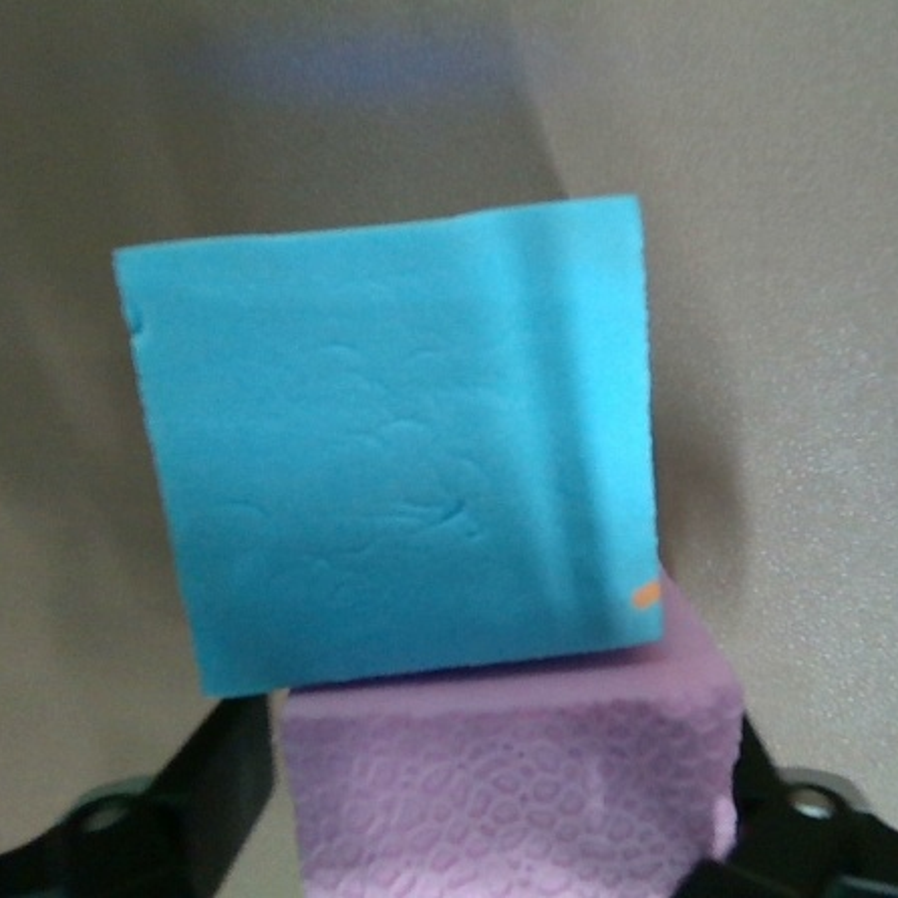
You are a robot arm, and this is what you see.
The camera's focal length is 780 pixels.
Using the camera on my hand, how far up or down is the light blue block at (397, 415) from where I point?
up 67mm
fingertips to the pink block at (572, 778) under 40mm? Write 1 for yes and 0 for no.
0
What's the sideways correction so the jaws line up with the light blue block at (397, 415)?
left 6mm
